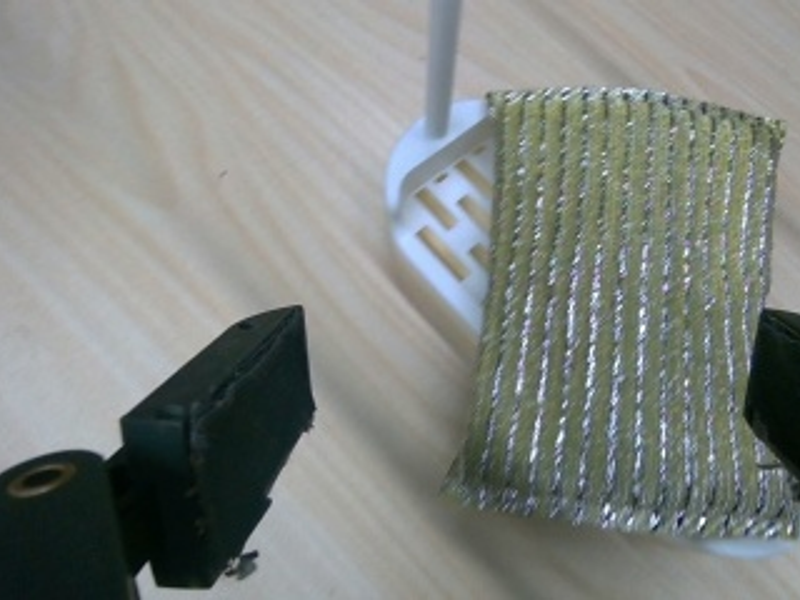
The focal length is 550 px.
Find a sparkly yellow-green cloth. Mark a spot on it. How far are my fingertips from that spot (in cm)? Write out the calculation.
Where the fingertips would meet: pixel (522, 331), depth ~ 11.2 cm
Sparkly yellow-green cloth: pixel (613, 443), depth ~ 13.8 cm
Ahead = object depth - fingertip depth = 13.8 - 11.2 = 2.6 cm
Right of the fingertips ~ 2.5 cm
Down from the fingertips ~ 3.0 cm
Distance = sqrt(ahead**2 + right**2 + down**2) = sqrt(2.6**2 + 2.5**2 + 3.0**2) = 4.7 cm
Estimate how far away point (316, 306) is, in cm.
18.2
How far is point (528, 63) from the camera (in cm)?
22.2
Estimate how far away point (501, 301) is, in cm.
15.1
